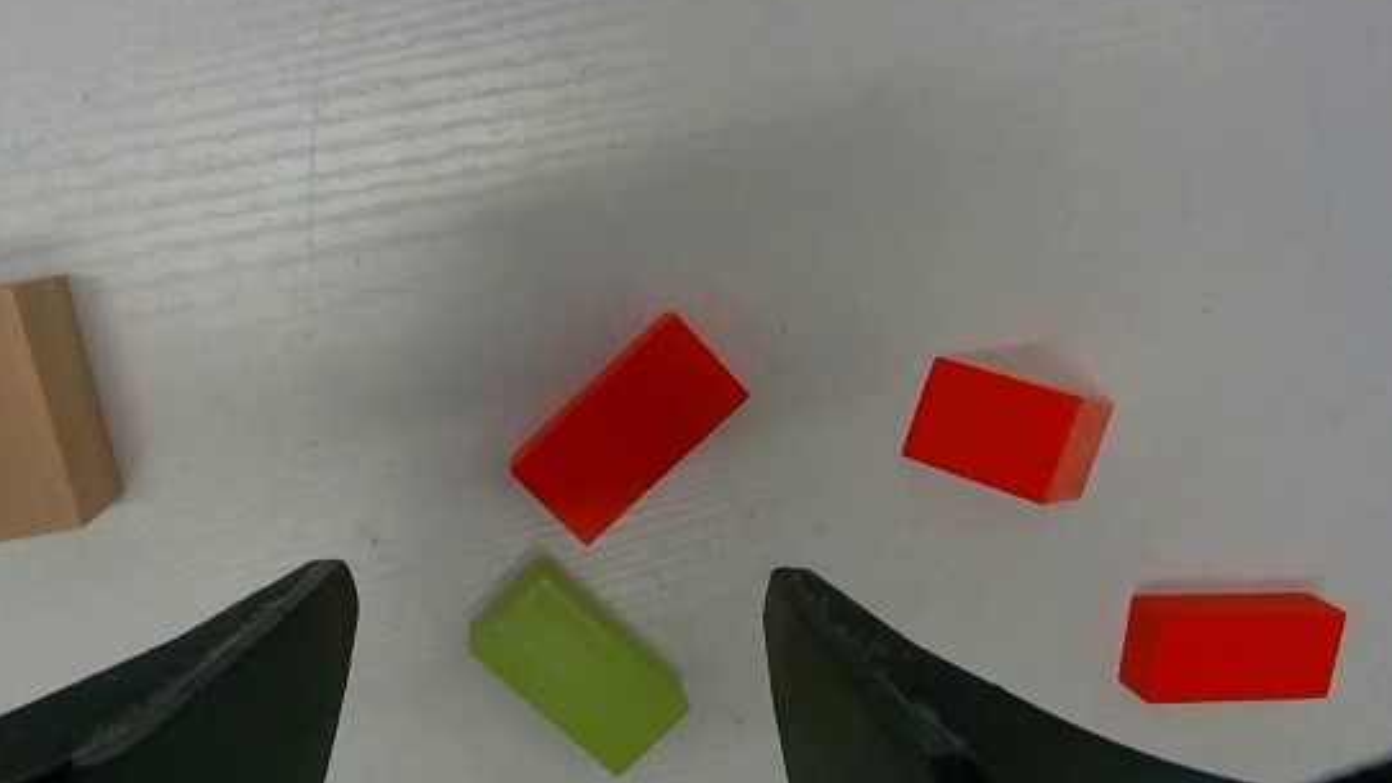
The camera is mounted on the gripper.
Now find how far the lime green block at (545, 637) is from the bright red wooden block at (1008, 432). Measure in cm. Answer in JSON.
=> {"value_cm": 11.4}
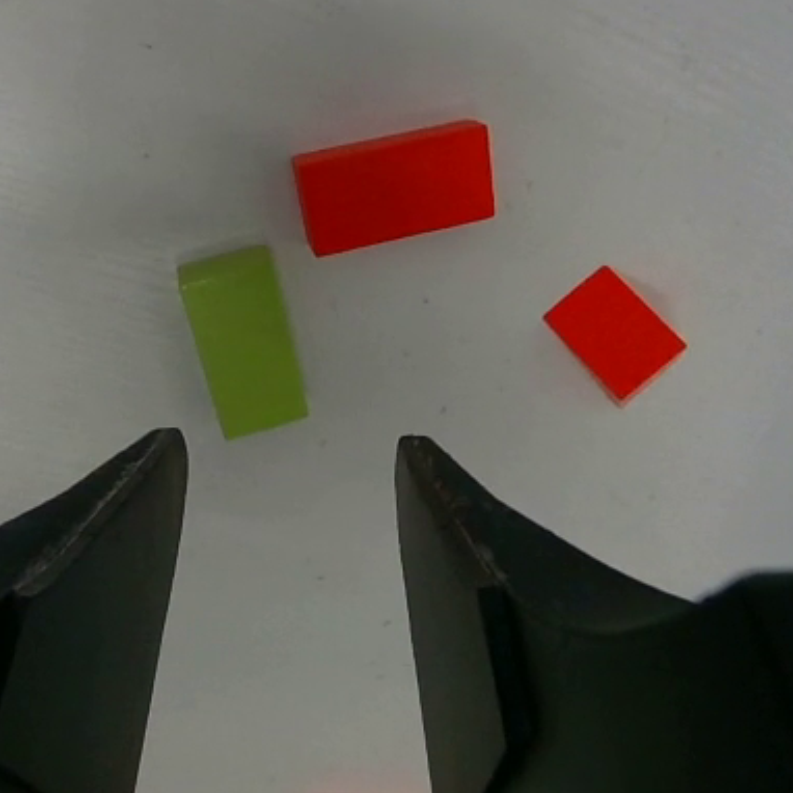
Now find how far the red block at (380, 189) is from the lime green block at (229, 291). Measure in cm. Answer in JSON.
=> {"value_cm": 4.7}
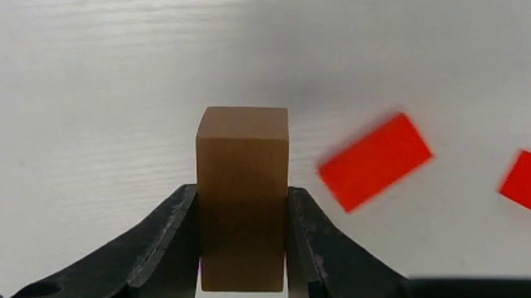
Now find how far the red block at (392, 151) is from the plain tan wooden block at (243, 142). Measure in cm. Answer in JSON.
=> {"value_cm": 12.2}
